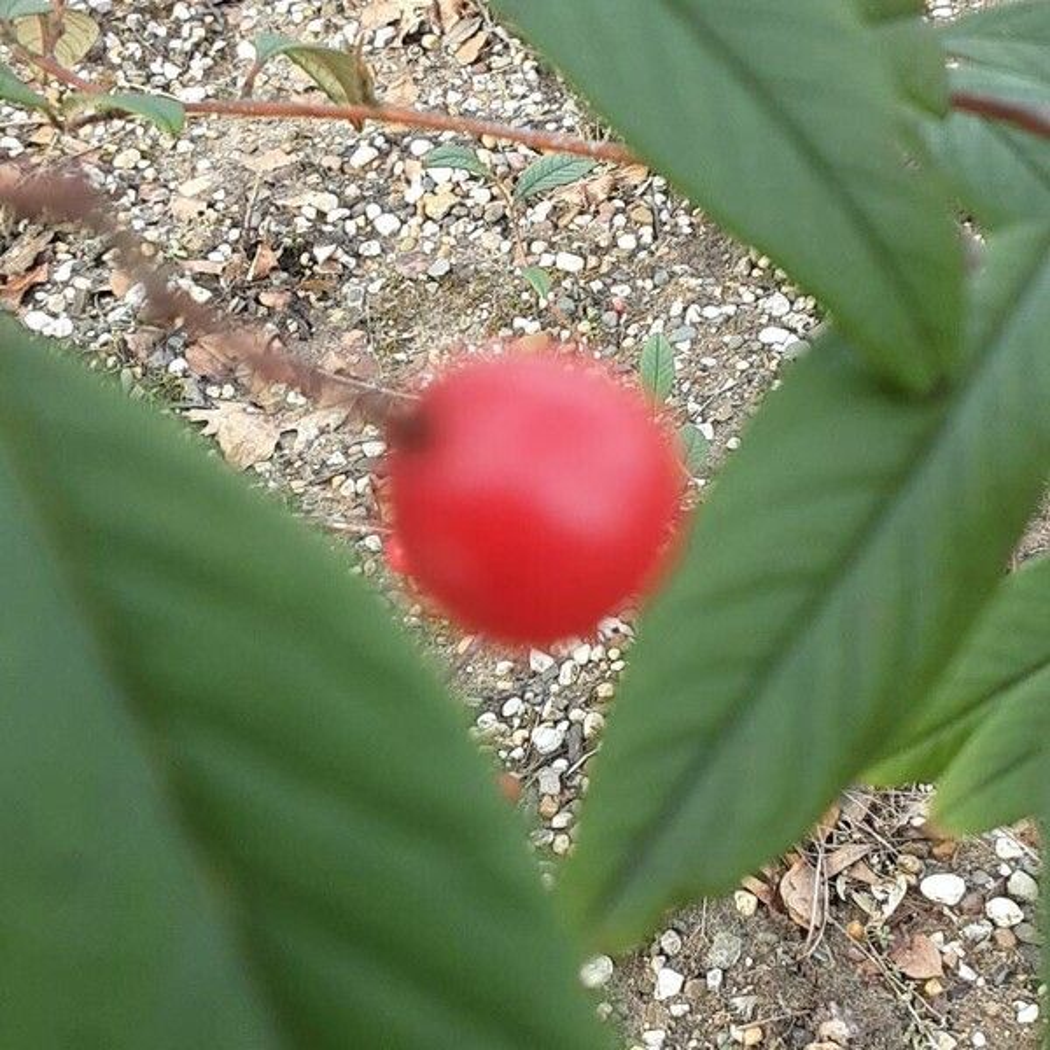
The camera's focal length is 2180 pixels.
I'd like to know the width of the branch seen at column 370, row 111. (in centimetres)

0.4cm wide.

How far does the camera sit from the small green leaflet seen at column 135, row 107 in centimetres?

It's roughly 52.2cm from the lens.

